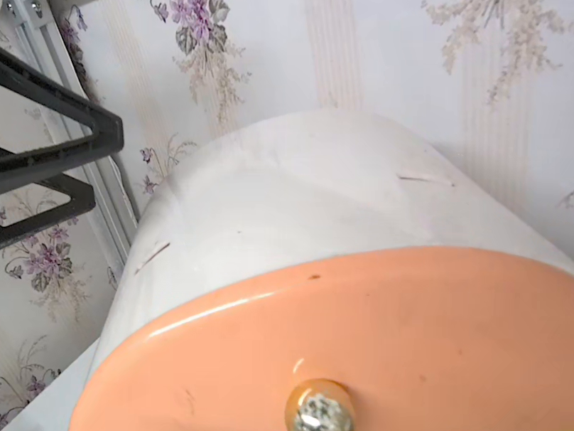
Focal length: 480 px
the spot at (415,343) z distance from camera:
149 mm
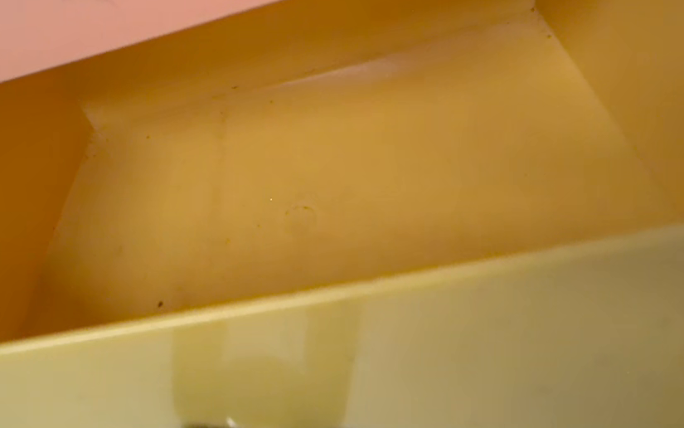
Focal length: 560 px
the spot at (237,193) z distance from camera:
192 mm
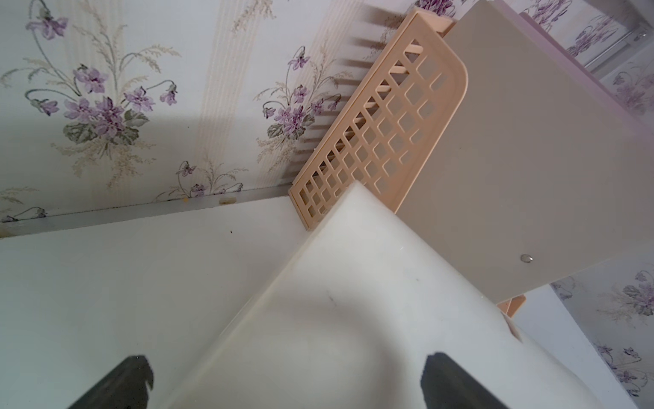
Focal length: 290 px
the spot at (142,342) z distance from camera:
261 mm
